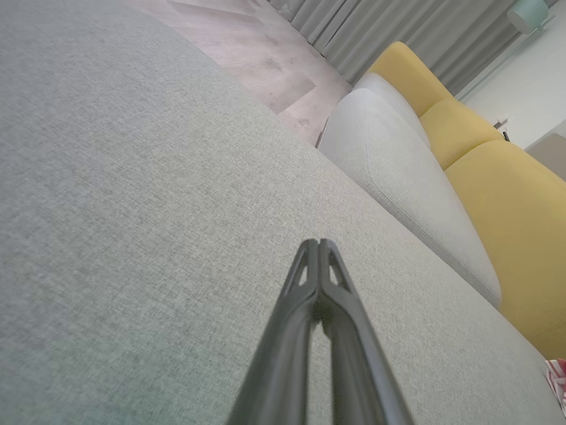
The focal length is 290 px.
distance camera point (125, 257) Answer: Looks like 14.2 cm.
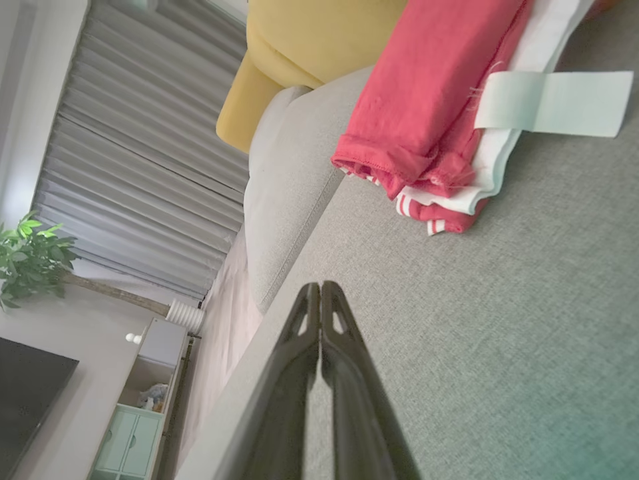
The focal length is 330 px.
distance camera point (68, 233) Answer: Looks like 354.5 cm.
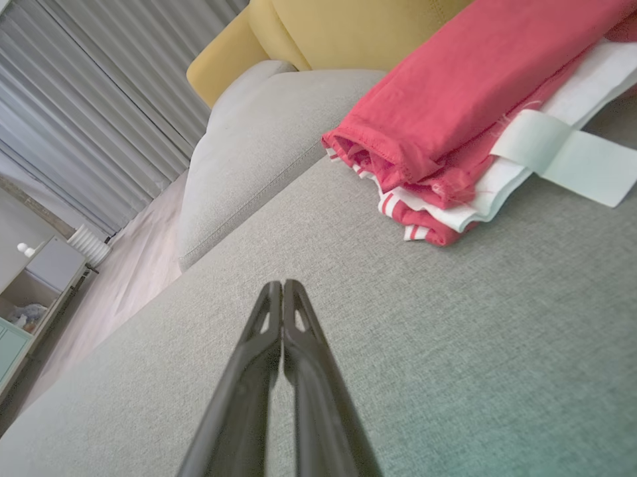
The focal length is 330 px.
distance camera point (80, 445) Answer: Looks like 25.3 cm.
